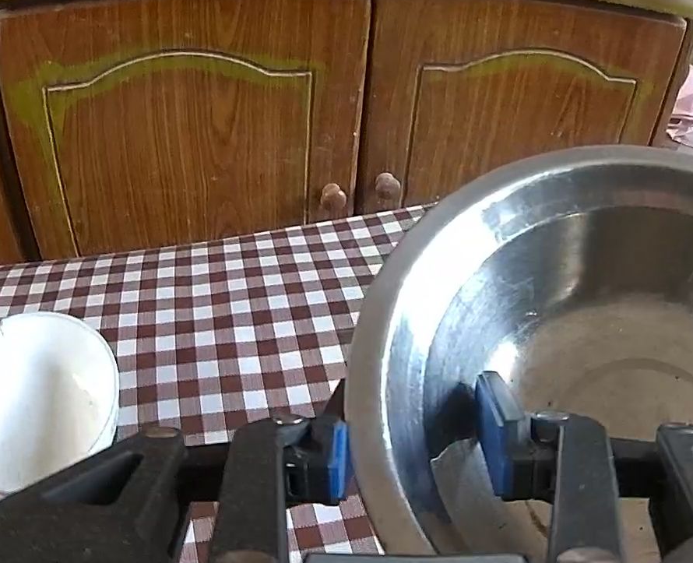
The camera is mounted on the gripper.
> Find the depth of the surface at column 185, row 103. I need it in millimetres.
Roughly 522 mm from the viewpoint.
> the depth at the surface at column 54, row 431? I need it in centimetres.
The surface at column 54, row 431 sits about 35.2 cm away.
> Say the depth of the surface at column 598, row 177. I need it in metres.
I'd say 0.164 m.
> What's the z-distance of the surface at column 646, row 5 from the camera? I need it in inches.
Maybe 19.8 in.
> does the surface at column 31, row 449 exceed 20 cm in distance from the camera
Yes
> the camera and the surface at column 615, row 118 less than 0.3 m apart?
No
